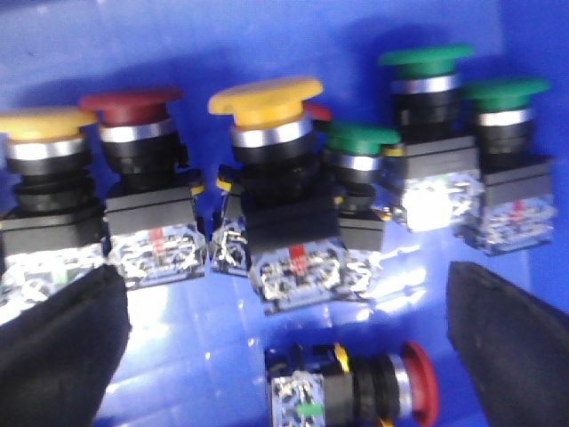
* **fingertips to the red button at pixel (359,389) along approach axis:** 64 millimetres
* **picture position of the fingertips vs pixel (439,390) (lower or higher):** higher
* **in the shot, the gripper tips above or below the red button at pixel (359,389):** above
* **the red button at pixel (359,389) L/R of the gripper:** right
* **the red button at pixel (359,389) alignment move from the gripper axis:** right: 36 millimetres, down: 85 millimetres
